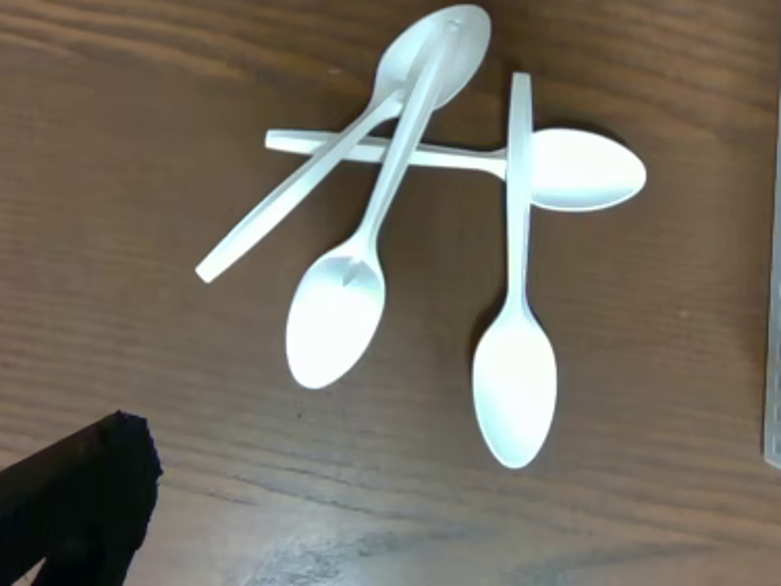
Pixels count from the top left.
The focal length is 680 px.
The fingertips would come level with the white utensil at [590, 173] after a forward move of 0.208 m.
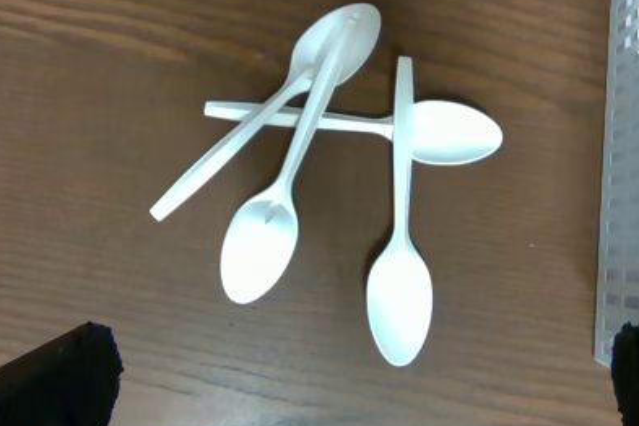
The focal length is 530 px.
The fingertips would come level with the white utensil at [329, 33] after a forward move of 0.233 m.
